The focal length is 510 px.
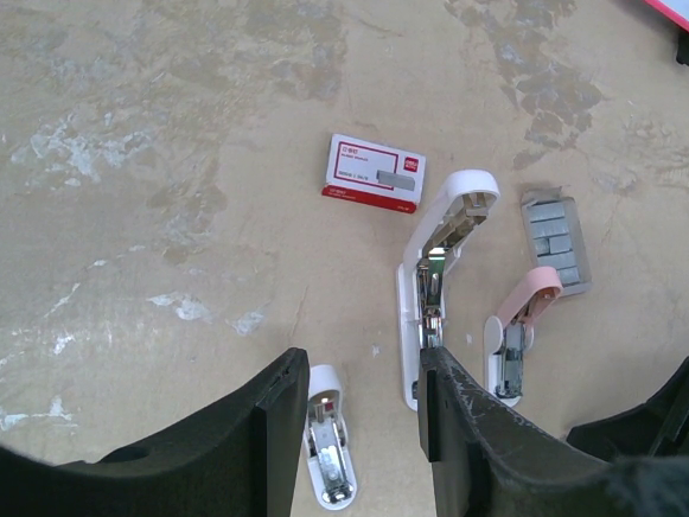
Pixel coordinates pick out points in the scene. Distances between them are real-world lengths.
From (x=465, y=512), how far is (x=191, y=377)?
279mm

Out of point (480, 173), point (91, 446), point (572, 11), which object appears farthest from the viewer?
point (572, 11)

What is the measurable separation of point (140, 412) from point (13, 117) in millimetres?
195

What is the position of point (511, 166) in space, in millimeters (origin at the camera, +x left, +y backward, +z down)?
(-133, -395, -73)

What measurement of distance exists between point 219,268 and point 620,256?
0.317 metres

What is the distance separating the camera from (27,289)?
12.52 inches

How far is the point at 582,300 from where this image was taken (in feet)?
1.279

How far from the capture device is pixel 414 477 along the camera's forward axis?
13.51 inches

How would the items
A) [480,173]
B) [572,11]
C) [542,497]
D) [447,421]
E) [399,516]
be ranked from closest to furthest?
[542,497] → [447,421] → [480,173] → [399,516] → [572,11]

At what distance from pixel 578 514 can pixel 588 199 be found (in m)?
0.416

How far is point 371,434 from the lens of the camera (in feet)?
1.123

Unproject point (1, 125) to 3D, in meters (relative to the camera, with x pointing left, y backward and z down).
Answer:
(0.205, -0.330, -0.080)

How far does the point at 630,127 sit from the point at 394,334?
28.2 cm

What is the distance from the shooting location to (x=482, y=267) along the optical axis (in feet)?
1.237

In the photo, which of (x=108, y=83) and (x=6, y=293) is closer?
(x=6, y=293)

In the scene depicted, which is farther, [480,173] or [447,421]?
[480,173]

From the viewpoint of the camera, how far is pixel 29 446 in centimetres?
30.5

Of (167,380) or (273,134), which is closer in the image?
(167,380)

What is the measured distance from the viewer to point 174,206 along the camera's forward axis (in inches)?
13.43

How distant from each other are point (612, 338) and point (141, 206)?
362 mm

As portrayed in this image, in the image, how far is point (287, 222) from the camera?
35.4 cm

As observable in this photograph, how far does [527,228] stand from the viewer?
0.387 metres

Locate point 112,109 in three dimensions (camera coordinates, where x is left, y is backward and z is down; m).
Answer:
(0.147, -0.343, -0.095)
